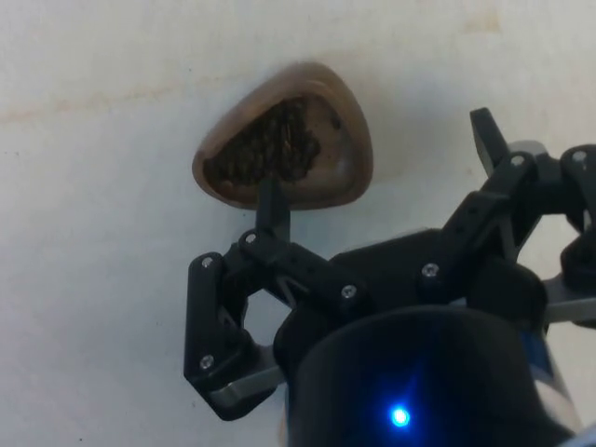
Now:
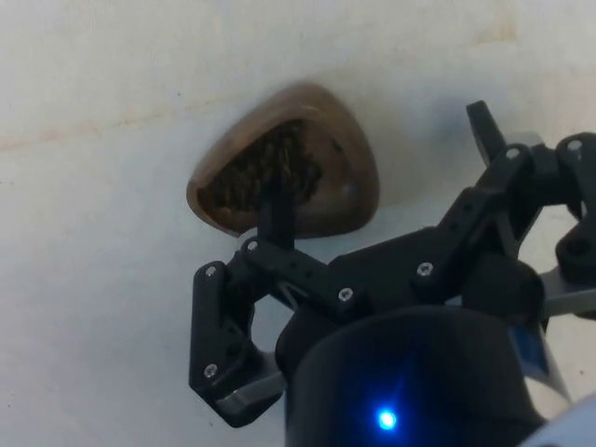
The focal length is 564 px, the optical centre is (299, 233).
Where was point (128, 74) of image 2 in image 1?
[143, 48]
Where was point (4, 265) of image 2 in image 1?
[0, 236]
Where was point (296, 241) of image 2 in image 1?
[292, 213]
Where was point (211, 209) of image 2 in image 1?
[215, 181]
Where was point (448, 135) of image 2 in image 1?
[437, 117]
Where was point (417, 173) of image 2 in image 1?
[407, 152]
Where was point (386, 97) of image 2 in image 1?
[383, 79]
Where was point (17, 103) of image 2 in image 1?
[31, 73]
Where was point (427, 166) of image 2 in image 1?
[417, 145]
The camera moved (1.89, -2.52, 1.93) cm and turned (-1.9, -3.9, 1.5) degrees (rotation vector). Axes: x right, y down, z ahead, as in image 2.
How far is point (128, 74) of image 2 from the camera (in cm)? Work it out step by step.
In image 1: (143, 48)
Lens distortion: small
Without the rotation = (143, 48) rotated by (1.9, 3.9, -1.5) degrees = (177, 34)
Disparity in x = 177 − 128 = 49 px
Pixels from centre = 177 − 299 = -122 px
Depth = (focal length × move right − pixels from centre × move ahead) / disparity = (564 × 1.89 − (-122) × 1.93) / 49 = (1065.96 − (-235.46)) / 49 = 1301.42 / 49 = 26.6 cm
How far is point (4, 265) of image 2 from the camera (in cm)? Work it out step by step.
In image 1: (0, 236)
Lens distortion: small
Without the rotation = (0, 236) rotated by (1.9, 3.9, -1.5) degrees = (47, 225)
Disparity in x = 47 − 4 = 43 px
Pixels from centre = 47 − 299 = -252 px
Depth = (focal length × move right − pixels from centre × move ahead) / disparity = (564 × 1.89 − (-252) × 1.93) / 43 = (1065.96 − (-486.36)) / 43 = 1552.32 / 43 = 36.1 cm
